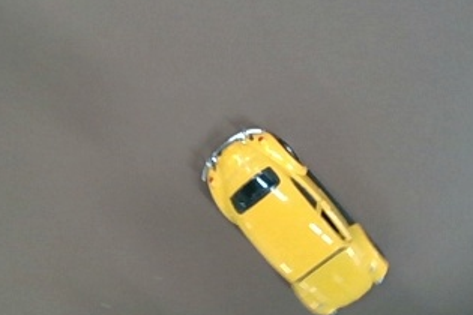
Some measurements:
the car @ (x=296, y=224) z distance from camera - 10.4 in
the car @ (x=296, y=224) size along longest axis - 3.9 in
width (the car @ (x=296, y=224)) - 1.7 in
